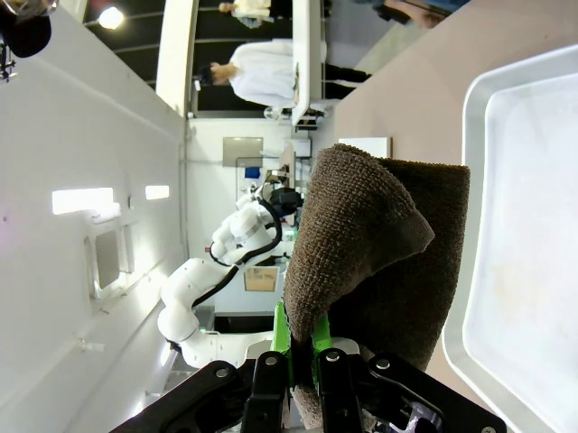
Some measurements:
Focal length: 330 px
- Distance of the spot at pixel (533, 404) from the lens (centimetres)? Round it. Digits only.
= 23
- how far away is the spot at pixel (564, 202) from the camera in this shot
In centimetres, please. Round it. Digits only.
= 22
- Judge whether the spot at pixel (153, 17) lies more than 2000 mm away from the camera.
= Yep.
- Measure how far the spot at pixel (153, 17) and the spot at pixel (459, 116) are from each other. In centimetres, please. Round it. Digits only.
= 707
